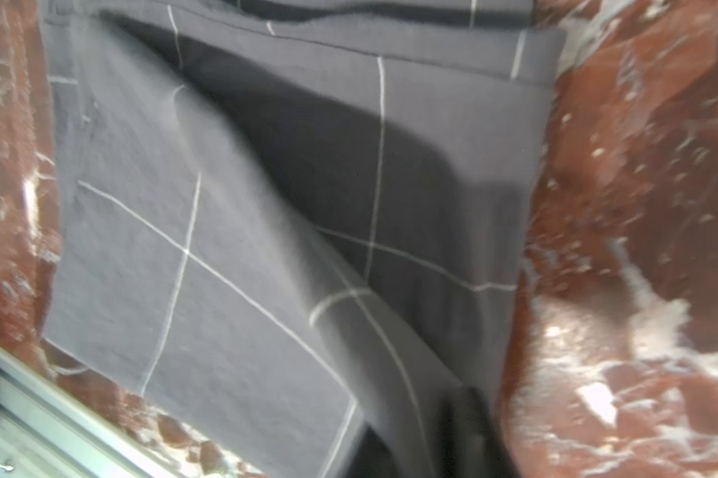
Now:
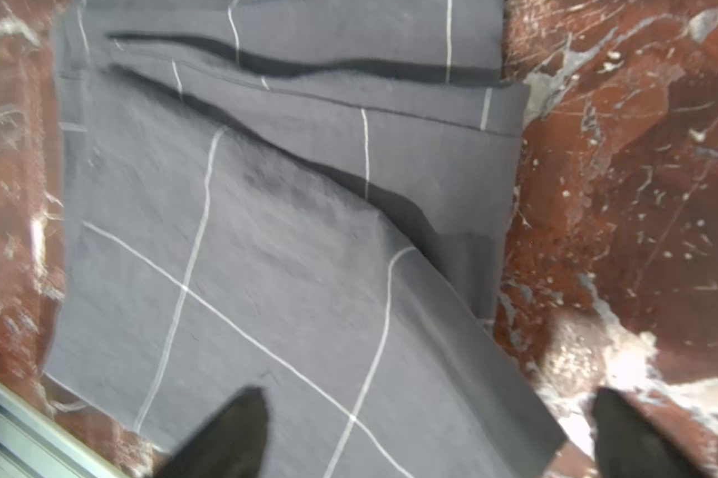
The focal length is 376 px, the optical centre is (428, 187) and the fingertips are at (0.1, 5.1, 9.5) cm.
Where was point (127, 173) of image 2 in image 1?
[124, 129]
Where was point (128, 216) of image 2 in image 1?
[126, 175]
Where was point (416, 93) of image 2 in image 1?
[440, 38]
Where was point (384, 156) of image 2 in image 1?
[401, 108]
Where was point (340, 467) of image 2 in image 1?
[348, 435]
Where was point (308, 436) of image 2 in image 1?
[318, 404]
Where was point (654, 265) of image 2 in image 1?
[691, 228]
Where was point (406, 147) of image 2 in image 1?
[427, 98]
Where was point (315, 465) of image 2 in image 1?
[325, 432]
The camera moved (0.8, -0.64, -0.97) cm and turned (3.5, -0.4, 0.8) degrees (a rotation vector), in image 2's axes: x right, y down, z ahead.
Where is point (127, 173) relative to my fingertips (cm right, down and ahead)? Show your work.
Same point in image 1: (124, 129)
Lens distortion: small, but non-square pixels can throw off triangulation
Depth ≈ 17.9 cm
Right of the camera = (x - centre x) · depth / focal length = (127 - 428) · 17.9 / 376 = -14.3 cm
Down from the camera = (y - centre y) · depth / focal length = (173 - 187) · 17.9 / 376 = -0.7 cm
Offset = (right, down, depth) - fingertips = (-14.3, -0.7, 17.9) - (0.1, 5.1, 9.5) = (-14.4, -5.8, 8.4) cm
Between the fingers? no
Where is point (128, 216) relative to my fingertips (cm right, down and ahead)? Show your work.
Same point in image 1: (126, 175)
Lens distortion: small, but non-square pixels can throw off triangulation
Depth ≈ 18.1 cm
Right of the camera = (x - centre x) · depth / focal length = (128 - 428) · 18.1 / 376 = -14.4 cm
Down from the camera = (y - centre y) · depth / focal length = (216 - 187) · 18.1 / 376 = 1.4 cm
Offset = (right, down, depth) - fingertips = (-14.4, 1.4, 18.1) - (0.1, 5.1, 9.5) = (-14.5, -3.7, 8.6) cm
Between the fingers? no
